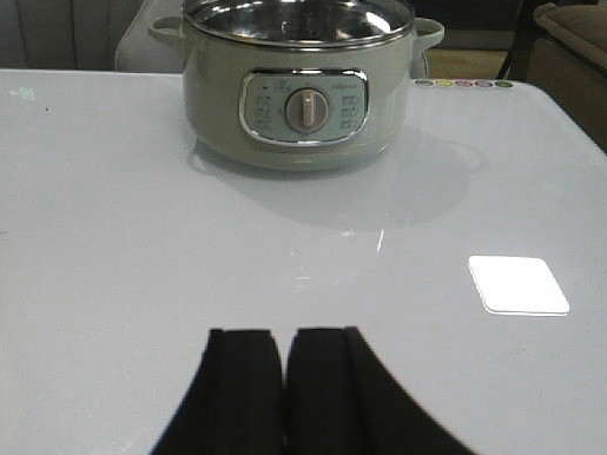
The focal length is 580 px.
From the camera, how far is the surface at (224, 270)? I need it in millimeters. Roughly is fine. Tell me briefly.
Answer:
Around 471 millimetres.
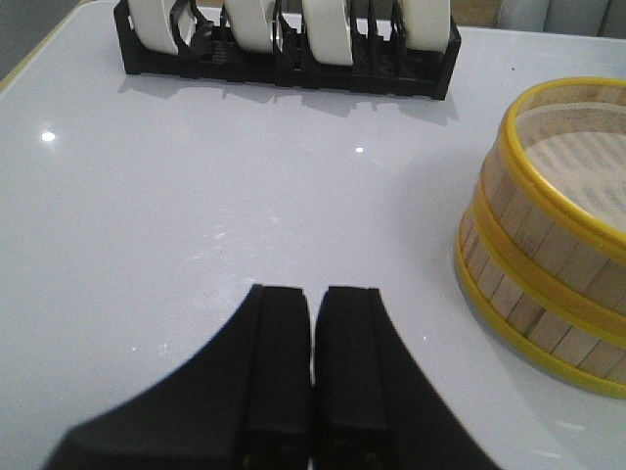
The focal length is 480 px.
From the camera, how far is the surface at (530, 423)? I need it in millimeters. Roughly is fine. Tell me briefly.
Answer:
Around 320 millimetres.
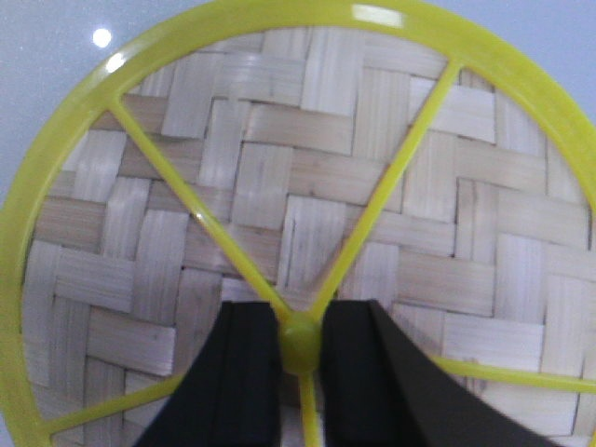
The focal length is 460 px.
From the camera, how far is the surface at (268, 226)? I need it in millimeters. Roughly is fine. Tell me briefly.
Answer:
Around 136 millimetres.
